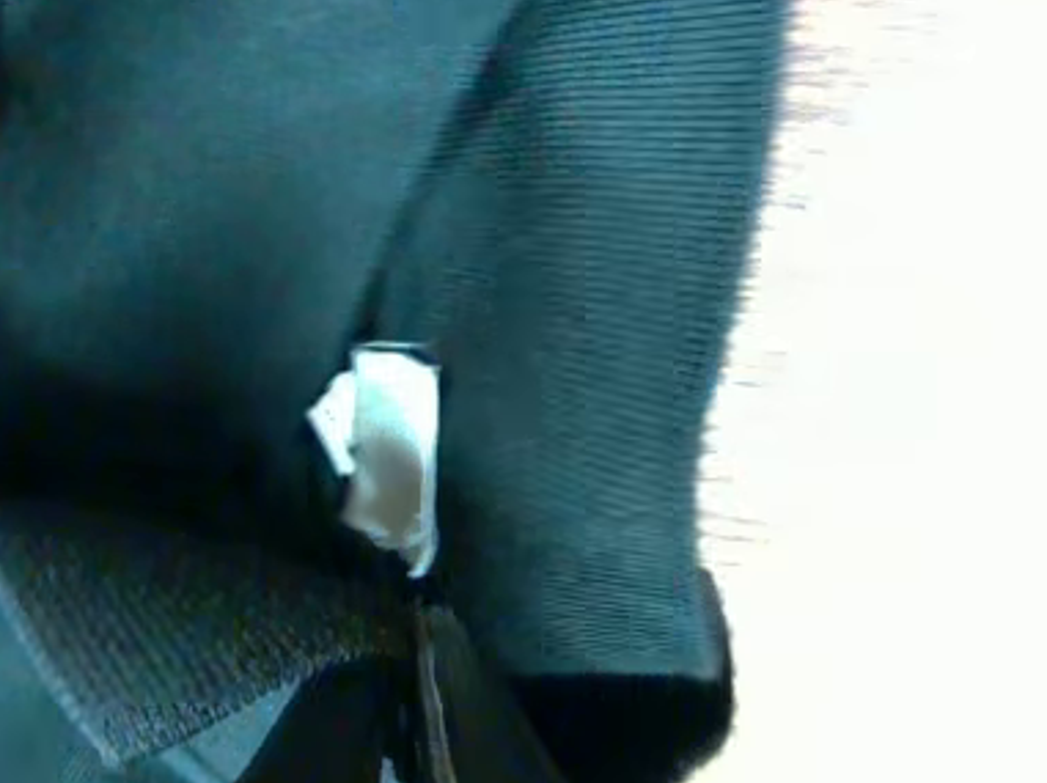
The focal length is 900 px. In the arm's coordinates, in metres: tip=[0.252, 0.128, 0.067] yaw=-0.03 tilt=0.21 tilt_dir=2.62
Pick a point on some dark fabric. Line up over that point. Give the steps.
Dark fabric: at (59, 116)
Going straight down, the gripper lands at: (448, 476)
Gap right in the image ≈ -0.063 m
Gap up in the image ≈ 0.047 m
Image right, in the arm's axes = (cos(yaw), sin(yaw)) = (cos(-0.03), sin(-0.03)) = (1.000, -0.030)
Image up, in the arm's axes = (-sin(yaw), cos(yaw)) = (0.030, 1.000)
Move = gap right × image right + gap up × image up = -0.063 × (1.000, -0.030) + 0.047 × (0.030, 1.000) = (-0.062, 0.049) m
New position = tip + move = (0.252, 0.128) + (-0.062, 0.049) = (0.190, 0.177) m
Length of the move = √((-0.062)² + 0.049²) = 0.079 m
Lined up before moving (within 0.02 m)? 0.079 ≥ 0.02, so no
